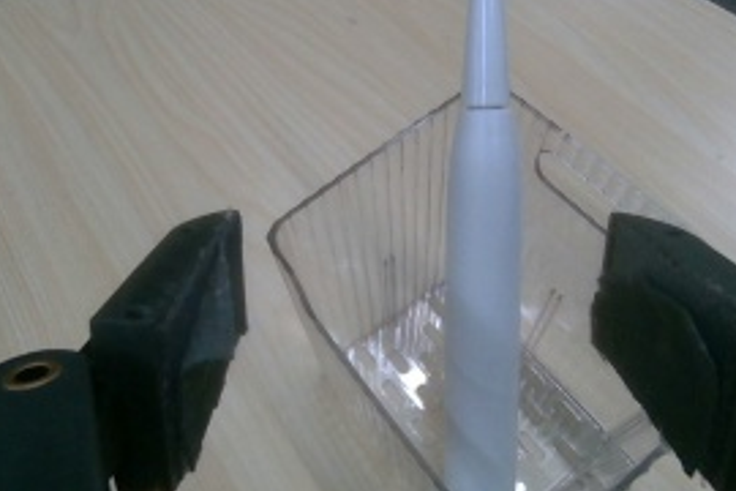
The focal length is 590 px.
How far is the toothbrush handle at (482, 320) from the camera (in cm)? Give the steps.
Real size ≈ 2.1 cm
Edge pixels: (448, 320), (519, 320)
Size in the image = 519 − 448 = 71 px
Depth = focal length × real size ÷ size in the image = 590 × 2.1 ÷ 71 = 17.5 cm
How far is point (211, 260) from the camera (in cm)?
8.5
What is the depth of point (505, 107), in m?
0.178
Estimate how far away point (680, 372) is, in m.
0.079
